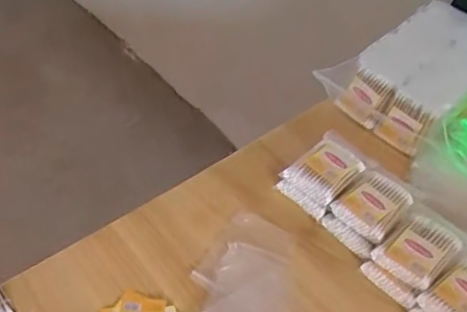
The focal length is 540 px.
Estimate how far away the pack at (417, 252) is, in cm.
51.9
